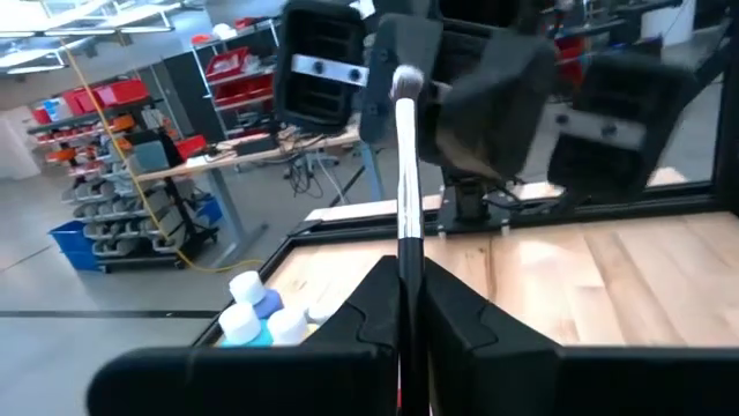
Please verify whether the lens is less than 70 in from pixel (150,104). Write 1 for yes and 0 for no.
0
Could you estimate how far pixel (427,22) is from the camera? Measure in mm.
161 mm
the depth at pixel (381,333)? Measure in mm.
64 mm
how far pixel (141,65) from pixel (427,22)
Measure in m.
5.809 m
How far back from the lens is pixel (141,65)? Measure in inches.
188.5 in
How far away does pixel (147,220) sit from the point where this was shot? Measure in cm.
275.8 cm
